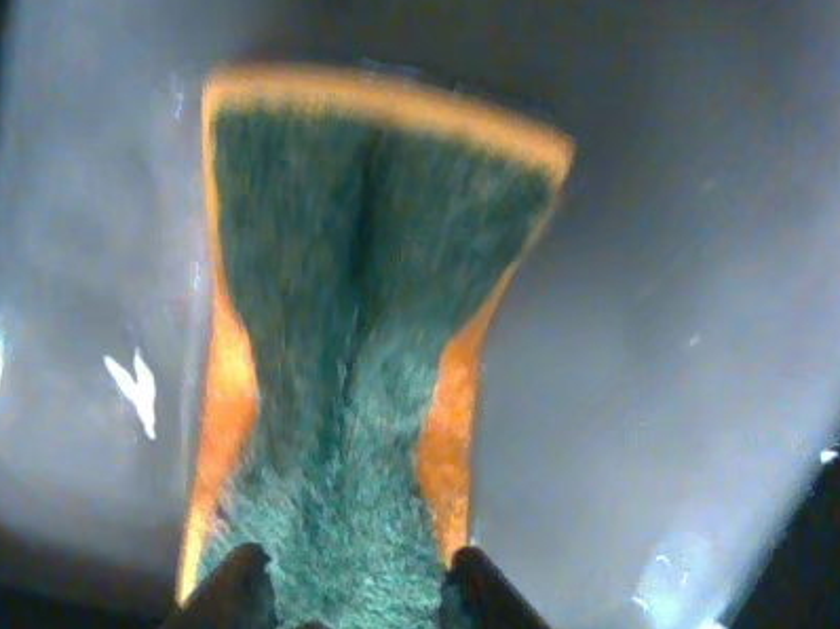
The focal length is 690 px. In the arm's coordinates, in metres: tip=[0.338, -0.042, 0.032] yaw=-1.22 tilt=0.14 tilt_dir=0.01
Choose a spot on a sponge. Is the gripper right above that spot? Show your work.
Sponge: at (383, 180)
Where the gripper would land: (345, 460)
Gap right in the picture ≈ 0.006 m
Gap up in the picture ≈ 0.051 m
Picture right, in the arm's axes = (cos(yaw), sin(yaw)) = (cos(-1.22), sin(-1.22)) = (0.344, -0.939)
Picture up, in the arm's axes = (-sin(yaw), cos(yaw)) = (0.939, 0.344)
Move = gap right * picture right + gap up * picture up = 0.006 * (0.344, -0.939) + 0.051 * (0.939, 0.344) = (0.050, 0.012) m
New position = tip + move = (0.338, -0.042) + (0.050, 0.012) = (0.388, -0.030) m
Length of the move = sqrt(0.050^2 + 0.012^2) = 0.051 m
Lined up (within 0.02 m)? 0.051 >= 0.02, so no
